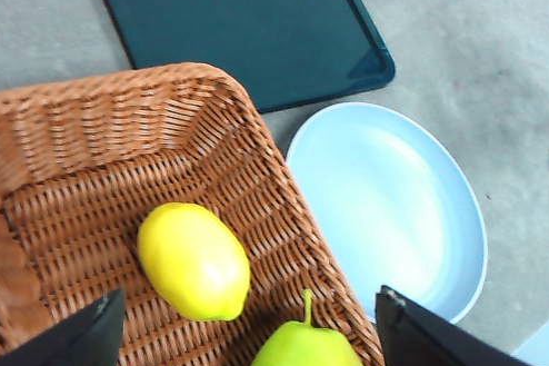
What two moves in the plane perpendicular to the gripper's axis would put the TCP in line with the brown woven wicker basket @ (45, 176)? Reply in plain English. Move 130 mm left and 24 mm down.
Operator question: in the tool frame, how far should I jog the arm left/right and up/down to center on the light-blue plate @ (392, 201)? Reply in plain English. Go 126 mm right and 86 mm down.
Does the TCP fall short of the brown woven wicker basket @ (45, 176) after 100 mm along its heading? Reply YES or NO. YES
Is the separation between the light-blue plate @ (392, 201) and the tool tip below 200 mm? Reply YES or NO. NO
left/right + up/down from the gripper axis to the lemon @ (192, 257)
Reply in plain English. Go 33 mm left and 56 mm down.
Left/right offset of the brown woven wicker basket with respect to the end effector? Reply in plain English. 130 mm left, approximately.
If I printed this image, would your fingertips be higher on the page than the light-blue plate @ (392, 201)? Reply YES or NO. NO.
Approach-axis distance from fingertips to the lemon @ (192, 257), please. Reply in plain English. Approximately 138 mm.
